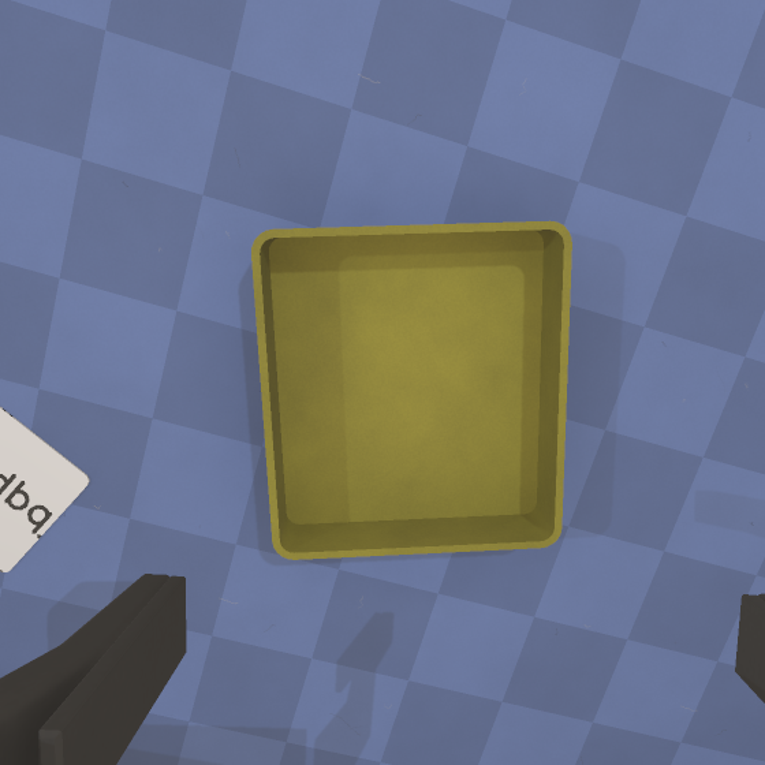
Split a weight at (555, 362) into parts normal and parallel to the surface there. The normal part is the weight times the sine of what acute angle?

2°

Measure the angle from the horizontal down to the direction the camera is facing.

77°

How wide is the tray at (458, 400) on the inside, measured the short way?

9.8 centimetres

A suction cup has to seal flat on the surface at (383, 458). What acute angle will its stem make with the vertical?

0°

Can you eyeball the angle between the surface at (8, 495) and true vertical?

90°

